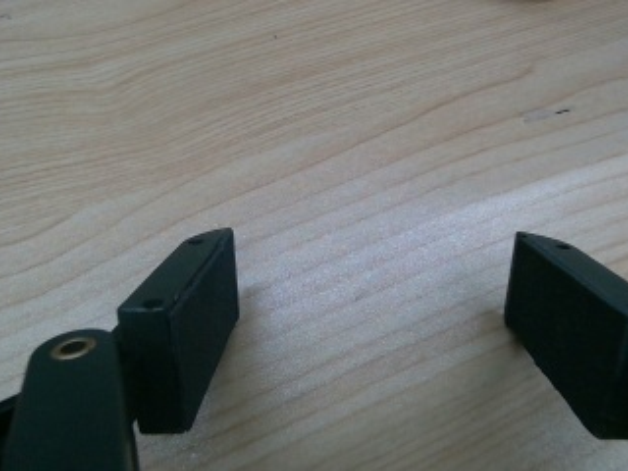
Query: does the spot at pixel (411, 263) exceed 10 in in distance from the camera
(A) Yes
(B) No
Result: (B)
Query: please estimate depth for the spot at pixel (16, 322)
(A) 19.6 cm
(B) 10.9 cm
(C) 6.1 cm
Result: (B)
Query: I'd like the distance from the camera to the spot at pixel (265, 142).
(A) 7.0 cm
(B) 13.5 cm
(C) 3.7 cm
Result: (B)
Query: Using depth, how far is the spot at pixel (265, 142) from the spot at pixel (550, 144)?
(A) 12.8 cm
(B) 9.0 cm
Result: (B)
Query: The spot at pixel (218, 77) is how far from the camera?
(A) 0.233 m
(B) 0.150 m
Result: (B)
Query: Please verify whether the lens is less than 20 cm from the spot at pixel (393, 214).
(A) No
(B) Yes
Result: (B)
